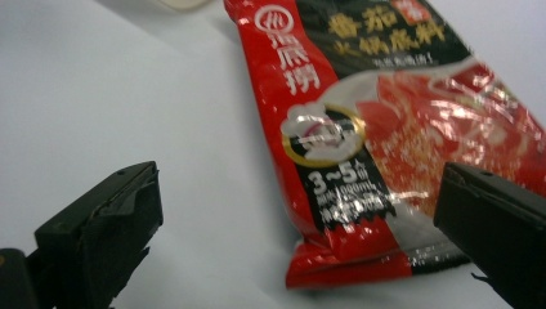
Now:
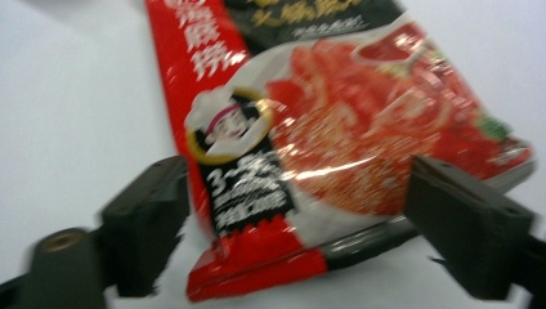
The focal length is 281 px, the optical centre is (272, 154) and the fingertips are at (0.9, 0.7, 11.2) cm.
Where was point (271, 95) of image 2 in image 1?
[361, 113]
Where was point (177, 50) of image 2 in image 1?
[270, 68]
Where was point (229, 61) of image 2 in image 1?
[318, 81]
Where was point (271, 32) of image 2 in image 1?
[353, 61]
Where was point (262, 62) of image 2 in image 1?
[348, 85]
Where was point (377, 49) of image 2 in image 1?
[451, 83]
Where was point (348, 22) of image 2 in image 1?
[419, 58]
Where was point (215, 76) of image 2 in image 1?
[306, 93]
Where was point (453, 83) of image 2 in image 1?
[525, 118]
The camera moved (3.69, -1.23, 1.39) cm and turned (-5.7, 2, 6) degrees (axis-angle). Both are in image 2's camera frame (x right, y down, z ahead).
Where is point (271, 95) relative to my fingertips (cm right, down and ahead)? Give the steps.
Match in image 1: (361, 113)
Lens distortion: small
Corrected for the turn = (361, 113) rotated by (5.7, -2, -6) degrees = (346, 76)
Shift in x = 346 - 271 = 75 px
Pixels from centre = 346 - 272 = 74 px
Depth = (focal length * move right - pixels from centre * move ahead) / shift = (281 * 3.69 - 74 * 1.39) / 75 = (1036.89 - 102.86) / 75 = 934.03 / 75 = 12.5 cm
Right of the camera = (x - centre x) * depth / focal length = (271 - 272) * 12.5 / 281 = 0.0 cm
Down from the camera = (y - centre y) * depth / focal length = (95 - 154) * 12.5 / 281 = -2.6 cm
From the fingertips = (right, down, depth) - fingertips = (0.0, -2.6, 12.5) - (0.9, 0.7, 11.2) = (-0.9, -3.3, 1.3) cm
Between the fingers? no
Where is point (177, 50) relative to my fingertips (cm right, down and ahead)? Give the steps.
Match in image 1: (270, 68)
Lens distortion: small
Corrected for the turn = (270, 68) rotated by (5.7, -2, -6) degrees = (249, 37)
Shift in x = 249 - 177 = 72 px
Pixels from centre = 249 - 272 = -23 px
Depth = (focal length * move right - pixels from centre * move ahead) / shift = (281 * 3.69 - (-23) * 1.39) / 72 = (1036.89 - (-31.97)) / 72 = 1068.86 / 72 = 14.8 cm
Right of the camera = (x - centre x) * depth / focal length = (177 - 272) * 14.8 / 281 = -5.0 cm
Down from the camera = (y - centre y) * depth / focal length = (50 - 154) * 14.8 / 281 = -5.5 cm
From the fingertips = (right, down, depth) - fingertips = (-5.0, -5.5, 14.8) - (0.9, 0.7, 11.2) = (-5.9, -6.2, 3.6) cm
Between the fingers? no
